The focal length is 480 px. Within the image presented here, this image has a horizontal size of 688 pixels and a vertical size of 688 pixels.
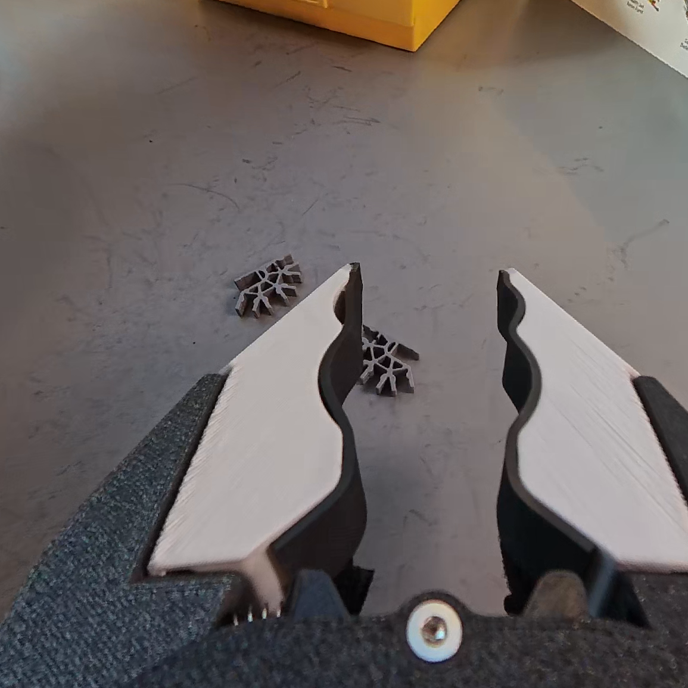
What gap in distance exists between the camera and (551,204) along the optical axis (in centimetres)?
23.6

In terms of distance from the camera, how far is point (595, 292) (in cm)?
20.6

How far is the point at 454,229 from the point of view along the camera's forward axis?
0.776ft

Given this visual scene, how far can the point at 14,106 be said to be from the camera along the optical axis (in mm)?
330

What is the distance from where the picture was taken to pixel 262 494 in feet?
0.248

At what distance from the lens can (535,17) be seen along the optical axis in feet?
1.081

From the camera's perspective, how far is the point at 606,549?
0.059 meters

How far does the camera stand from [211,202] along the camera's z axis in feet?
0.878

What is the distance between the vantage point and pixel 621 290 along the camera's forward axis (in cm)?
20.4
